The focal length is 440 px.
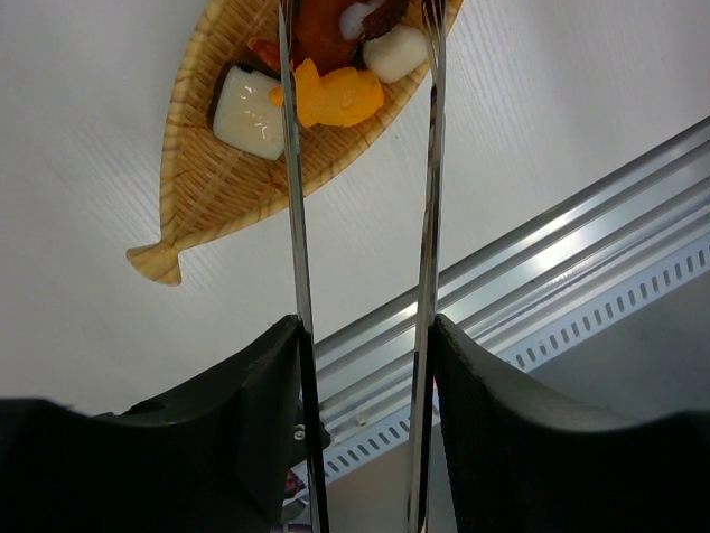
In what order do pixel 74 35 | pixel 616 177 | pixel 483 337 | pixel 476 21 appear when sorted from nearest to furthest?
pixel 74 35 < pixel 476 21 < pixel 616 177 < pixel 483 337

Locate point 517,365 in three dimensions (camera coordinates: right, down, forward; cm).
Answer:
(14.6, 8.9, 38.8)

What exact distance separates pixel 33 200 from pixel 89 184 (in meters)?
0.035

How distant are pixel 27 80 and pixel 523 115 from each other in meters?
0.295

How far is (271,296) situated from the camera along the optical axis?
321 millimetres

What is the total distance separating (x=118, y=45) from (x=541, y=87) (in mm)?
255

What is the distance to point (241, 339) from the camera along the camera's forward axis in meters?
0.335

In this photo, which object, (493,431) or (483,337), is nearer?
(493,431)

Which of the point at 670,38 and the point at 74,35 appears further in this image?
the point at 670,38

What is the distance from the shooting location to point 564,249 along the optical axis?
1.128 feet

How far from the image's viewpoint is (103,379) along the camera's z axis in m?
0.330

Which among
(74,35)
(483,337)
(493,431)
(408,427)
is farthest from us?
(408,427)

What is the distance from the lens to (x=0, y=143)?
0.249m

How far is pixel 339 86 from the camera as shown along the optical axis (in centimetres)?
22.7

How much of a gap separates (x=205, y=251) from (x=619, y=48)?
30.5 centimetres

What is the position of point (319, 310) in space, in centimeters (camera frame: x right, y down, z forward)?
(-2.7, 3.4, 33.4)

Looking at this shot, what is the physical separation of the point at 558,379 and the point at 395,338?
0.570 feet

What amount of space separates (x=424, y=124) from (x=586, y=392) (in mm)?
316

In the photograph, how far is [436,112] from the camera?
0.900ft

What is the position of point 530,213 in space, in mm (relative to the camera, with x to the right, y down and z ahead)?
(131, -40, 325)

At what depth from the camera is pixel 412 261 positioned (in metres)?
0.327

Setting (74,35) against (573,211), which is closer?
(74,35)

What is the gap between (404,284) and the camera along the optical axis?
1.100 feet
